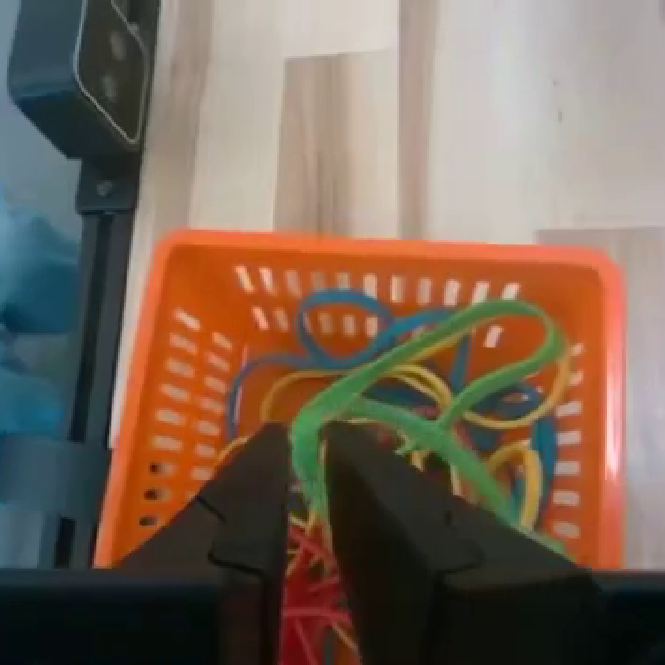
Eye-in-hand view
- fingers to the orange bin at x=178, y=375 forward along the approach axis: 6 centimetres
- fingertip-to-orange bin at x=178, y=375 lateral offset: left 3 centimetres
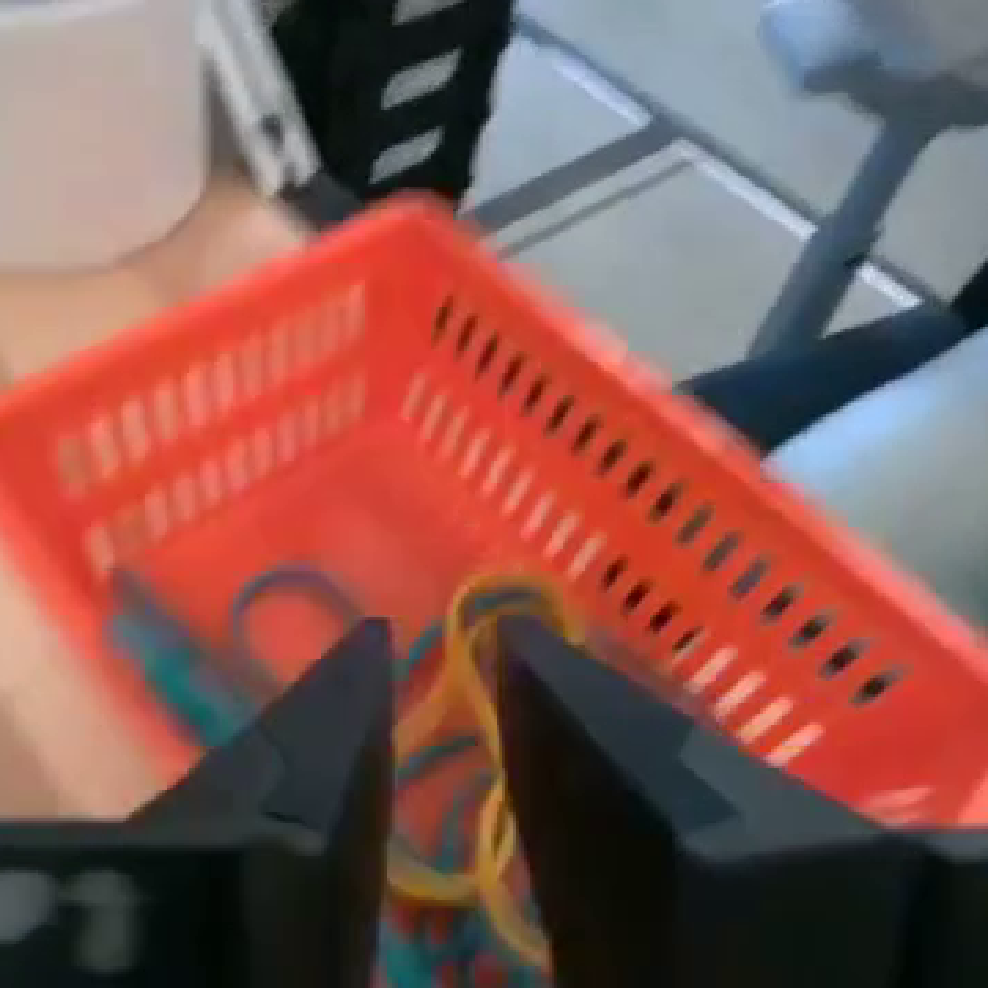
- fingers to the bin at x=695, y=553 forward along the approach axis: 6 centimetres
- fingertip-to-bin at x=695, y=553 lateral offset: right 5 centimetres
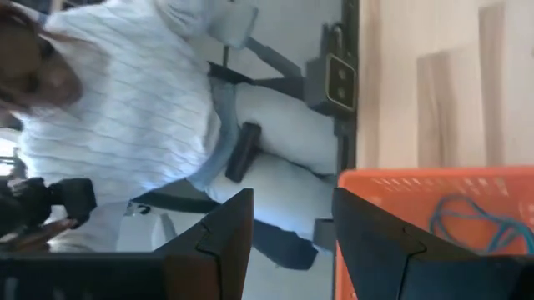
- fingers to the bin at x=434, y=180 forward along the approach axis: 6 centimetres
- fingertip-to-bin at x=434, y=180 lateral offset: right 9 centimetres
